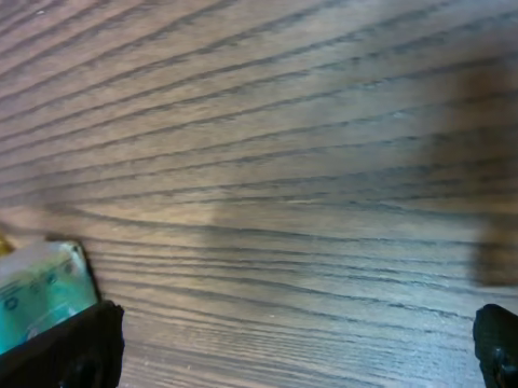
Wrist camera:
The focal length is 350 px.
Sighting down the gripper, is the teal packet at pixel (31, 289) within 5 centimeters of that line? no
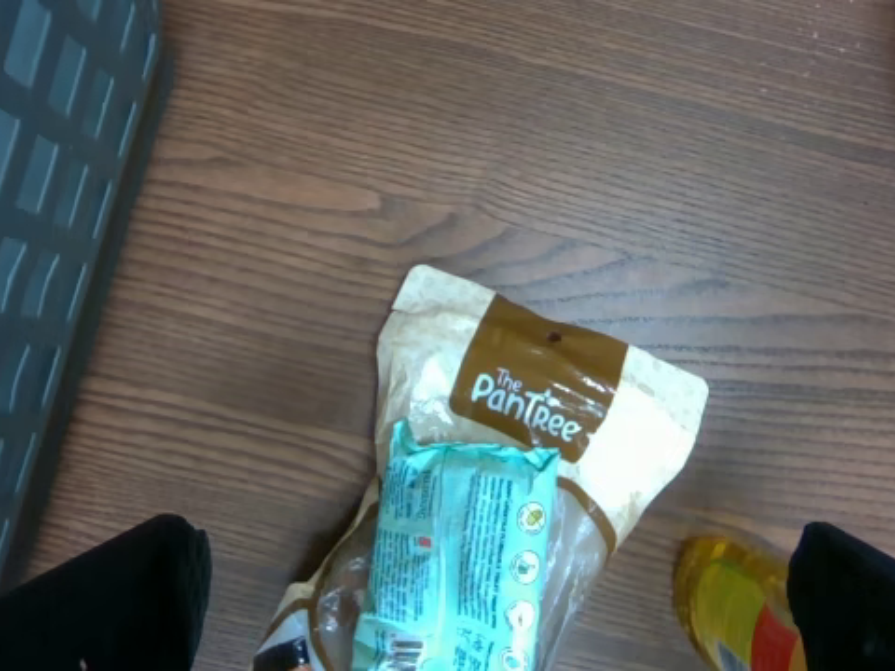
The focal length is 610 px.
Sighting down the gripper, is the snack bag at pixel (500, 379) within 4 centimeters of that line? no
